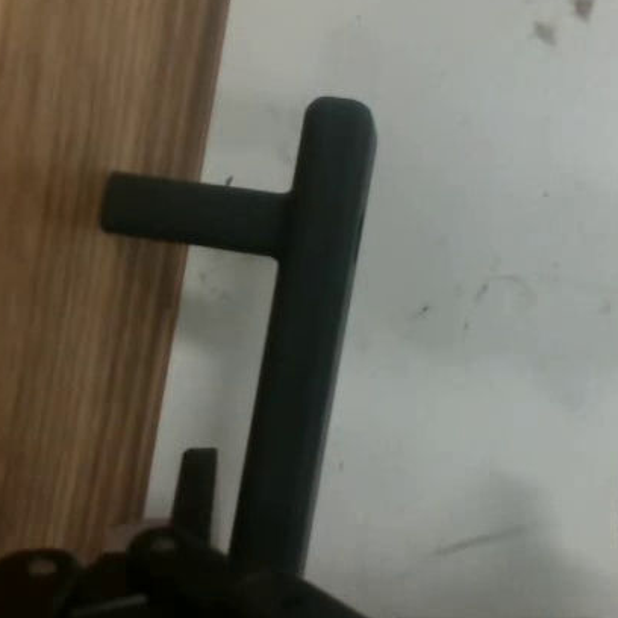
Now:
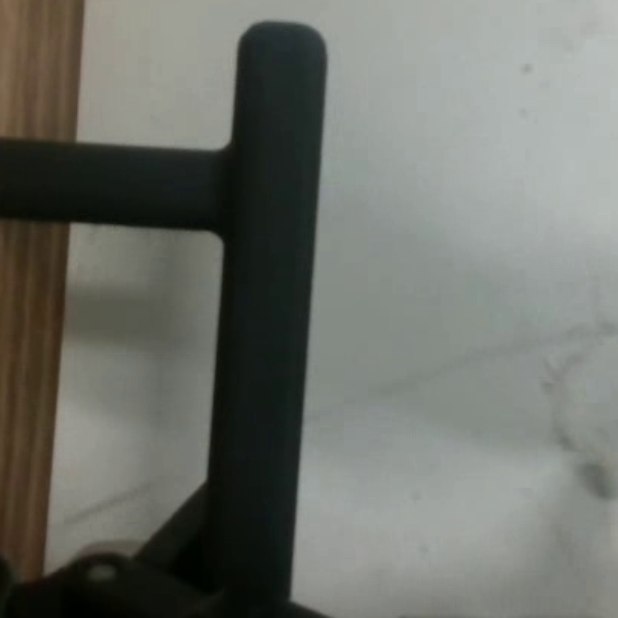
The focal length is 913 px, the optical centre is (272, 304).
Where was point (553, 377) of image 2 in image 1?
out of view
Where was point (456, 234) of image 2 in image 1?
out of view
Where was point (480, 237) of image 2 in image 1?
out of view
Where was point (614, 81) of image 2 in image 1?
out of view
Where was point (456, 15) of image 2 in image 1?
out of view
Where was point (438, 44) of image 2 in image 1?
out of view
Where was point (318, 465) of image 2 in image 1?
out of view
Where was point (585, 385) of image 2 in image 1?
out of view
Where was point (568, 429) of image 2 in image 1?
out of view
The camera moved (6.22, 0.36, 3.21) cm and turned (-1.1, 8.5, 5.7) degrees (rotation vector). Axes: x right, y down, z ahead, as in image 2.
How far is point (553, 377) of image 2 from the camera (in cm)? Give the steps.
Match in image 1: out of view, so can't triangulate
Depth ~ 21.4 cm
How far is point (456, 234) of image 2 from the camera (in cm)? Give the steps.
Match in image 1: out of view, so can't triangulate
Depth ~ 21.6 cm
